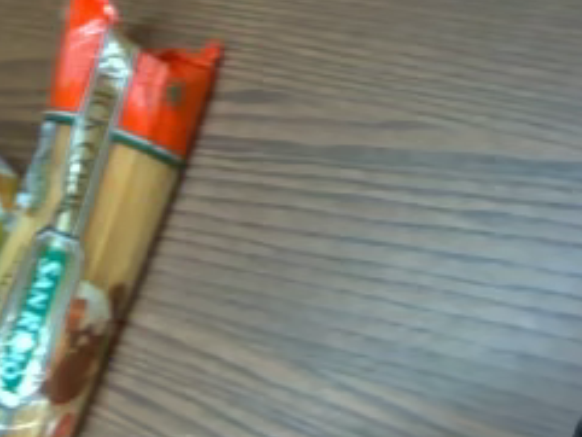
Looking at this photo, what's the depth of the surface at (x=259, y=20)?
The camera is 15.6 inches from the surface at (x=259, y=20).
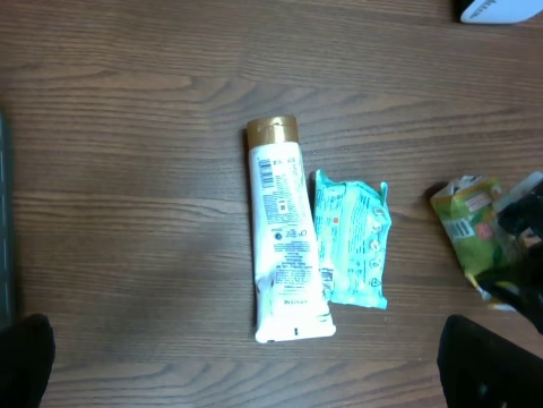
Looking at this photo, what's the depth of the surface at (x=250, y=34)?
The camera is 14.8 inches from the surface at (x=250, y=34).
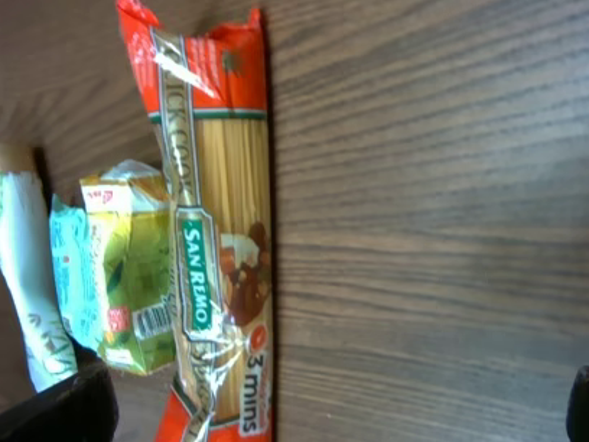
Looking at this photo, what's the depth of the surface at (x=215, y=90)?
The camera is 10.3 inches from the surface at (x=215, y=90).
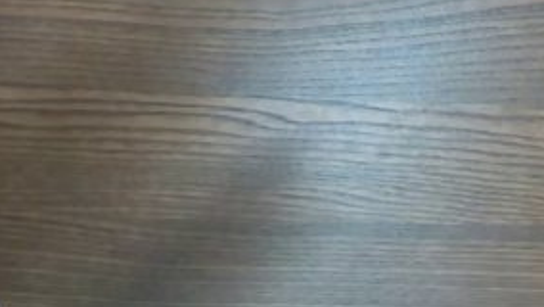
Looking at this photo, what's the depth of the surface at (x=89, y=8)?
The camera is 14.1 inches from the surface at (x=89, y=8).
